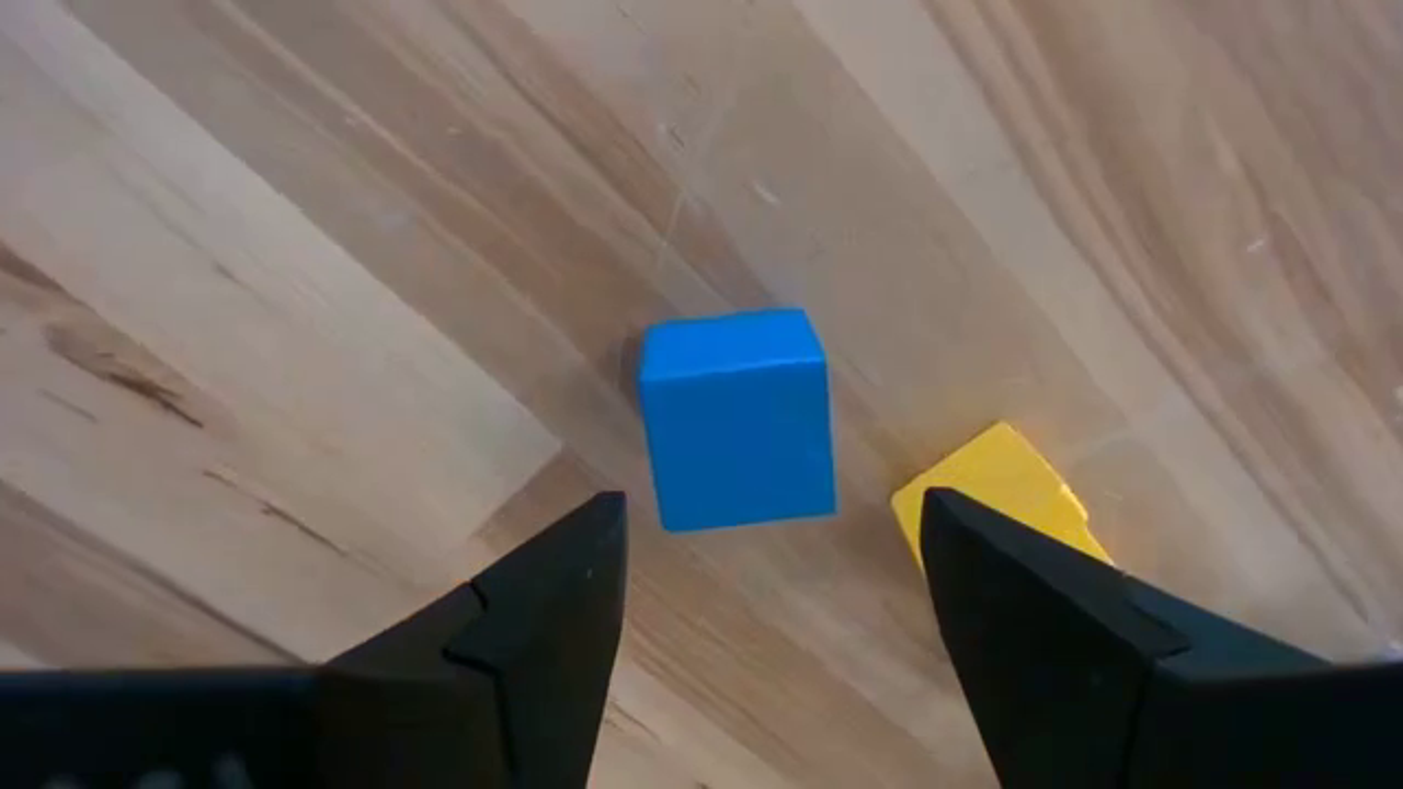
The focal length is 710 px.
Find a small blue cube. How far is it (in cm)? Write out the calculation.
Location: (737, 417)
Edges: (644, 429), (829, 410)
Size in the image = sqrt((829 - 644)**2 + (429 - 410)**2) = 186 px
Real size ~ 3.0 cm
Depth = focal length * real size / size in the image = 710 * 3.0 / 186 = 11.5 cm
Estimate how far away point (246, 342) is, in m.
0.141
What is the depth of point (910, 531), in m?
0.156
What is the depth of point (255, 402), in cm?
14.6
